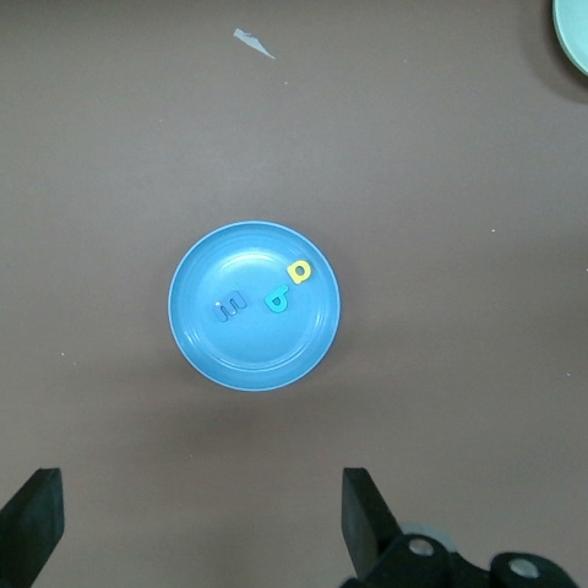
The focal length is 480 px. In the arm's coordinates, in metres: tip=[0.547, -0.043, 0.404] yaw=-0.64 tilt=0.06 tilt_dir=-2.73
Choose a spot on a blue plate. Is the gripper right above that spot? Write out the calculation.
Blue plate: at (252, 300)
Going straight down, the gripper lands at: (236, 304)
Gap right in the picture: about 0.020 m
Gap up in the picture: about 0.004 m
Picture right, in the arm's axes = (cos(yaw), sin(yaw)) = (cos(-0.64), sin(-0.64)) = (0.802, -0.597)
Picture up, in the arm's axes = (-sin(yaw), cos(yaw)) = (0.597, 0.802)
Move = gap right * picture right + gap up * picture up = 0.020 * (0.802, -0.597) + 0.004 * (0.597, 0.802) = (0.018, -0.009) m
Goal = tip + move = (0.547, -0.043) + (0.018, -0.009) = (0.565, -0.052) m
Length of the move = sqrt(0.018^2 + (-0.009)^2) = 0.02012 m
Lined up (within 0.02 m)? 0.02012 >= 0.02, so no
